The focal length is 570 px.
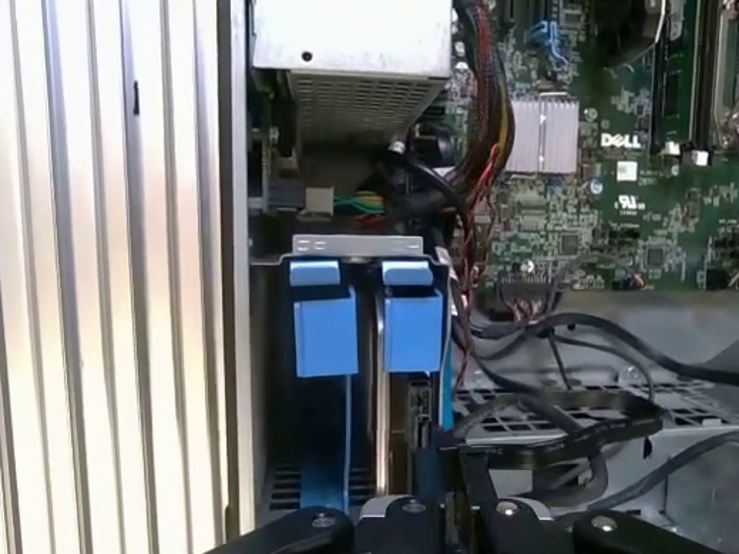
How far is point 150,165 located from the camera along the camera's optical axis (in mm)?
335

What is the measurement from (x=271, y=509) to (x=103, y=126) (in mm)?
232

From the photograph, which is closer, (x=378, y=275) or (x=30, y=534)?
(x=378, y=275)

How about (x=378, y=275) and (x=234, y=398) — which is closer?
(x=234, y=398)

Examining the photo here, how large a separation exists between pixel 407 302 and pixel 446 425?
0.181ft

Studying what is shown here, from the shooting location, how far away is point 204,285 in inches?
13.47

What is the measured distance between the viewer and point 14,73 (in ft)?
1.056

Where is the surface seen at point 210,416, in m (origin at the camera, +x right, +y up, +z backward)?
(-0.097, -0.085, -0.346)

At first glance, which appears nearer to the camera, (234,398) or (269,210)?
(234,398)

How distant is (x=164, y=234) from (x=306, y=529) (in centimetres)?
27.4

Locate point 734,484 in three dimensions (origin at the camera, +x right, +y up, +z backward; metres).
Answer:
(0.154, -0.088, -0.224)

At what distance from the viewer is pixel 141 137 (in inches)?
13.12

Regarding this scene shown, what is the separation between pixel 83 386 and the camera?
33.7cm

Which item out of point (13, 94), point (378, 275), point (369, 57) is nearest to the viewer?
point (369, 57)

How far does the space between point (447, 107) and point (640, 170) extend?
12.7cm

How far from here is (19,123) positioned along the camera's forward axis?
1.063 feet

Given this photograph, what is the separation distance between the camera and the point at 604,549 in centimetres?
8.6

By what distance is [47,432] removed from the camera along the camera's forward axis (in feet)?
1.101

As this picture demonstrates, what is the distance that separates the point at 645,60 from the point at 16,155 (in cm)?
37.0

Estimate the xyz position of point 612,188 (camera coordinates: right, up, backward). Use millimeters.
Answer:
(150, 54, -341)

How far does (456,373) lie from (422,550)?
0.262 metres

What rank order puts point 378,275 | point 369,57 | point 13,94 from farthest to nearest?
point 13,94, point 378,275, point 369,57

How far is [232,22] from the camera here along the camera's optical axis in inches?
6.69
